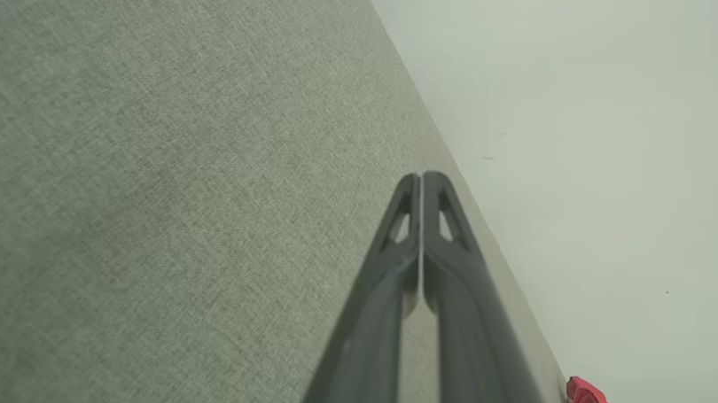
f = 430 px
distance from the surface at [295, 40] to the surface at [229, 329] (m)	0.202
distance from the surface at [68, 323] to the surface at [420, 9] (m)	0.541
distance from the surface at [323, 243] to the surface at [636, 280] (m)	0.715
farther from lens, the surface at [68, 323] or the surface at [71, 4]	surface at [71, 4]
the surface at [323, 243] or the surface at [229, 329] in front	surface at [229, 329]
